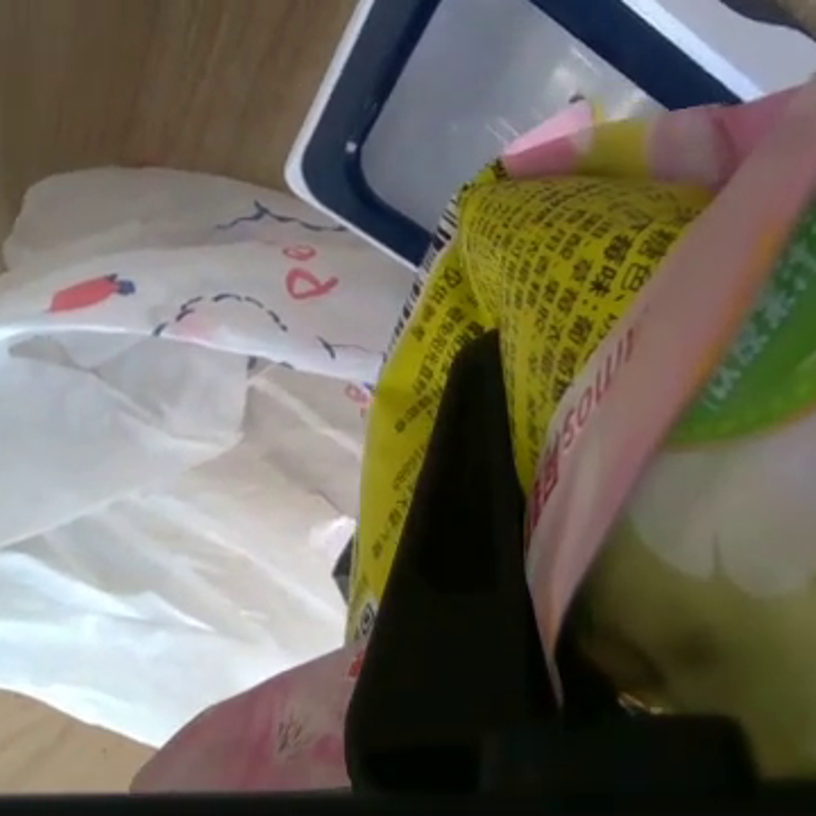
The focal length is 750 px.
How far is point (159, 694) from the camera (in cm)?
30.2
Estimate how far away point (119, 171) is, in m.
0.30
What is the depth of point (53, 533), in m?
0.34
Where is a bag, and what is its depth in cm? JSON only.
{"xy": [94, 502], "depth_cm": 34.3}
